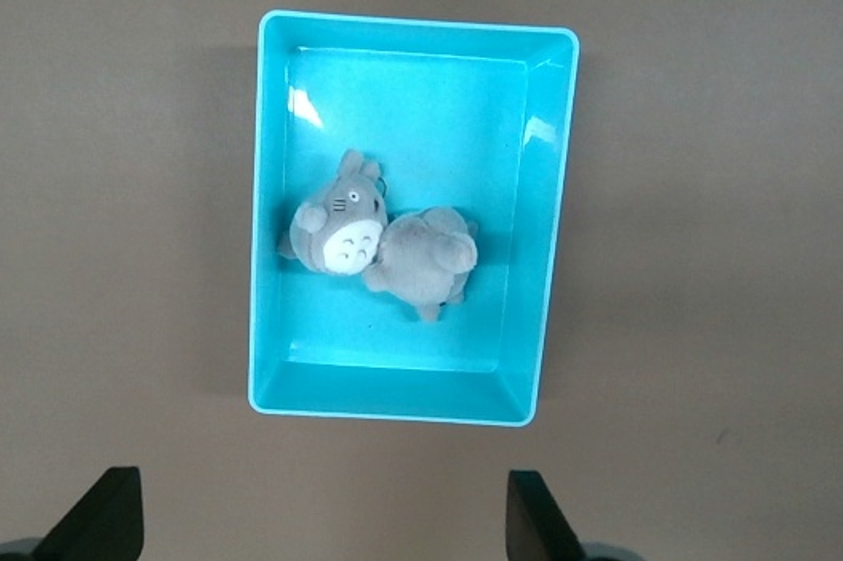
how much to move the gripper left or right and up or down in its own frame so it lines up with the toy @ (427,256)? Right by 6.3 cm and up by 4.4 cm.
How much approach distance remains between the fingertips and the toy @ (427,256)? 35.5 cm.
